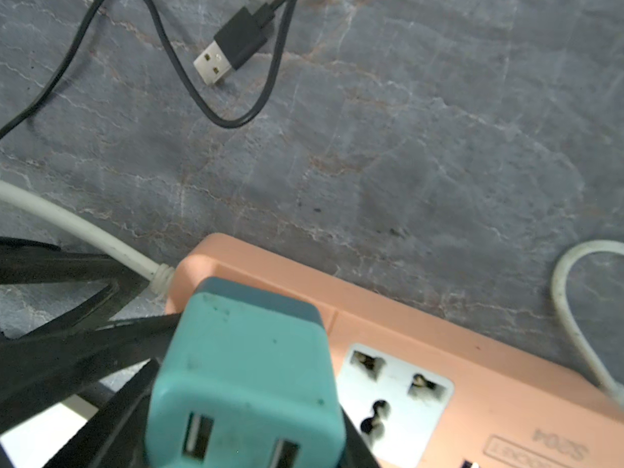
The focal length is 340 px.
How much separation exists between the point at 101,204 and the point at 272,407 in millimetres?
121

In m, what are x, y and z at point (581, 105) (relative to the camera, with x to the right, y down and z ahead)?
(0.090, -0.042, 0.139)

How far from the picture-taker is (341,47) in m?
0.132

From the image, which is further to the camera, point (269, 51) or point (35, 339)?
point (269, 51)

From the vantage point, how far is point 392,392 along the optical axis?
0.399 ft

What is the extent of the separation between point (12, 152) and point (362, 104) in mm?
160

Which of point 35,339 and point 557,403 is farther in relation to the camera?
point 557,403

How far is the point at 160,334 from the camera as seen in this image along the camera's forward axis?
0.325 ft

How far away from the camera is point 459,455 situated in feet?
0.416

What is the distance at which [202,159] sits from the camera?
0.449ft

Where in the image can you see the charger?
[234, 362]

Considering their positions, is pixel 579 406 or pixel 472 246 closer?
pixel 579 406

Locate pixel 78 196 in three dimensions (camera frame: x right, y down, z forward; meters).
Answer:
(-0.108, -0.016, 0.138)

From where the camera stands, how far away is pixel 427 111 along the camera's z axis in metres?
0.137

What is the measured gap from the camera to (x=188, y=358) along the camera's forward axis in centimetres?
7.0

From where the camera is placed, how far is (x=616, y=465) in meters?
0.128

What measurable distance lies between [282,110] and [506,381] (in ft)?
0.372

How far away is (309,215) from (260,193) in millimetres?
22
